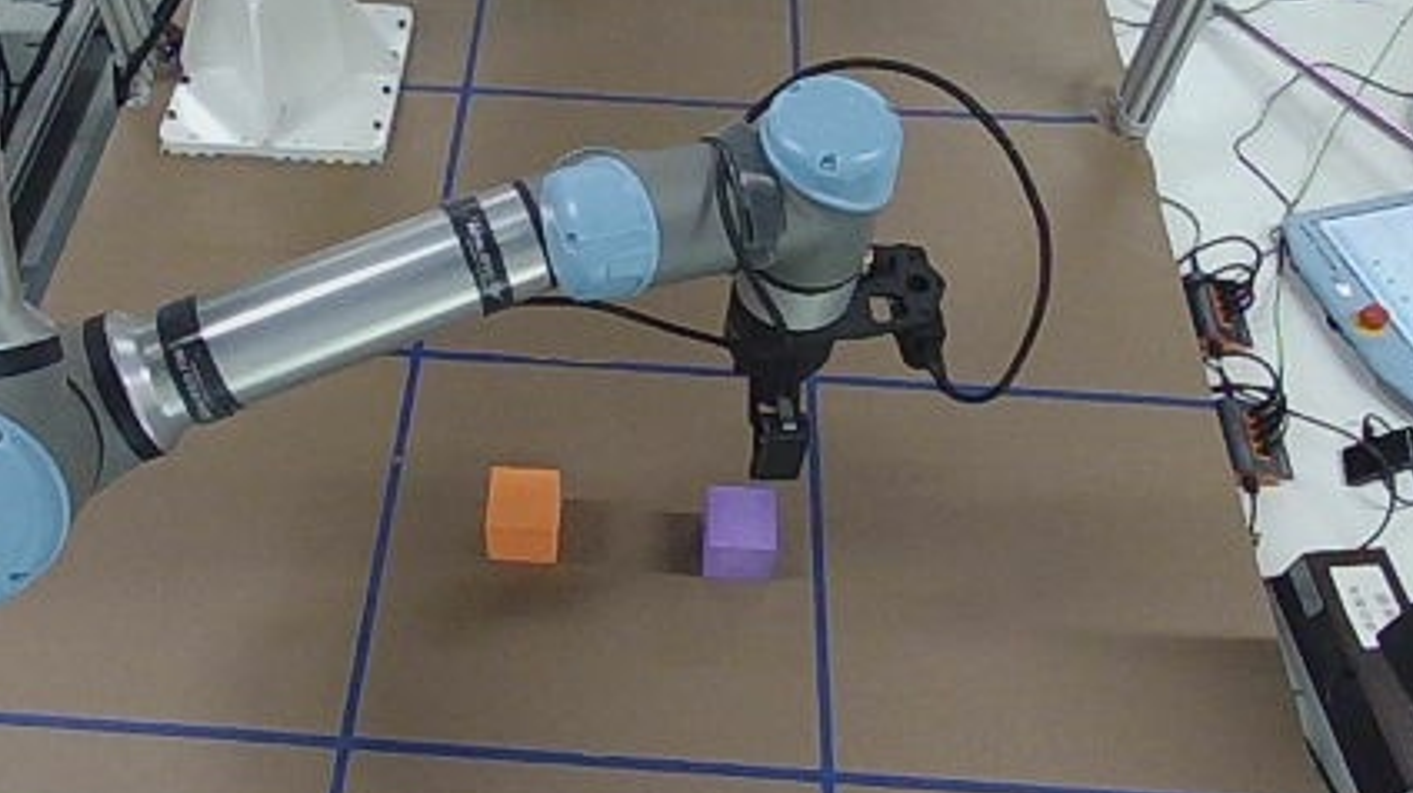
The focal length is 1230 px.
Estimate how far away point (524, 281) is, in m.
0.775
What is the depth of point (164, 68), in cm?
145.9
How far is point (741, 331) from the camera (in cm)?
78.8
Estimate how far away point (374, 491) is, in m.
1.161
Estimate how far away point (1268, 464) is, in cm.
127.2
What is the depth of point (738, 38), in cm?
153.7
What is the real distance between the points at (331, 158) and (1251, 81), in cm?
121.3
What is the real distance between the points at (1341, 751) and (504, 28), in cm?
119.2
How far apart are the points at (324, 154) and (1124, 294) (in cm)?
89.0
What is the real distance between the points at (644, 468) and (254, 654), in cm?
39.2
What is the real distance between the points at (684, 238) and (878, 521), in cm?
57.5
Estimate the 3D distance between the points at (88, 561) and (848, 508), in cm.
69.7
